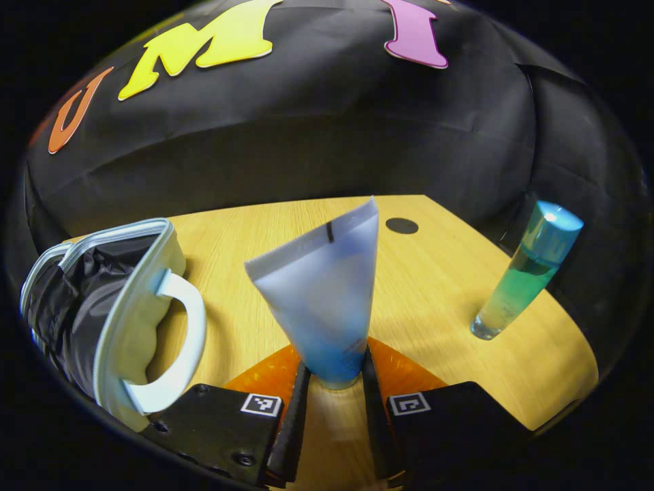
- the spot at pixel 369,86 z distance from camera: 0.28 m
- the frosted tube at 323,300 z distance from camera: 0.06 m
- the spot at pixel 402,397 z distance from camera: 0.06 m
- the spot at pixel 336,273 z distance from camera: 0.06 m
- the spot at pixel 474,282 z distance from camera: 0.21 m
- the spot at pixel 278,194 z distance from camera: 0.39 m
